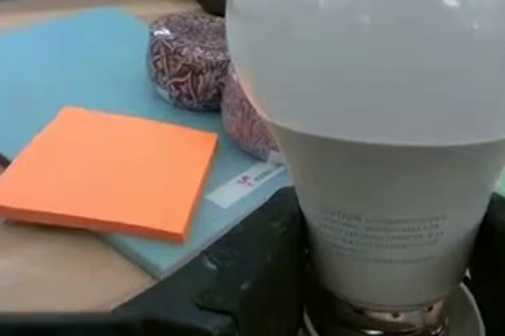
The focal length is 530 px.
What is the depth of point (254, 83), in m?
0.08
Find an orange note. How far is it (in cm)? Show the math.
Pixel: (107, 172)
Edge pixels: (17, 158), (200, 188)
Size in the image = √((200 − 17)² + (188 − 158)²) = 185 px
Actual size ≈ 7.5 cm
Distance = focal length × actual size / size in the image = 530 × 7.5 / 185 = 21.5 cm
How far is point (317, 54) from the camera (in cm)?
6.7
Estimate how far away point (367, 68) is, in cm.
6.6
